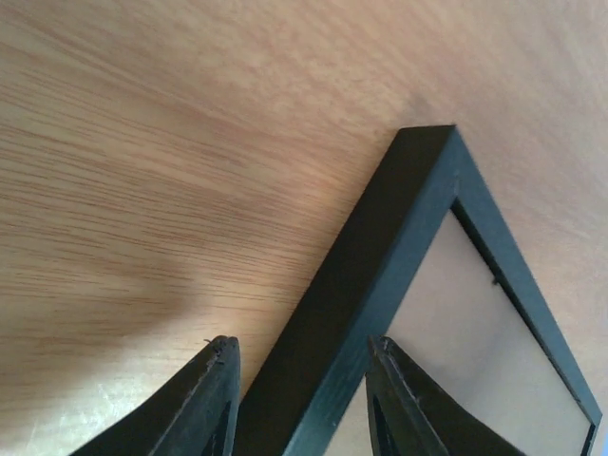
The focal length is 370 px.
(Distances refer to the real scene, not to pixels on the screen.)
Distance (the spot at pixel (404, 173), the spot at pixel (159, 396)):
10.5cm.
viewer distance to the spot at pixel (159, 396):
6.3cm.
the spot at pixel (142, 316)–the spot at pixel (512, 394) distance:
22.6cm.
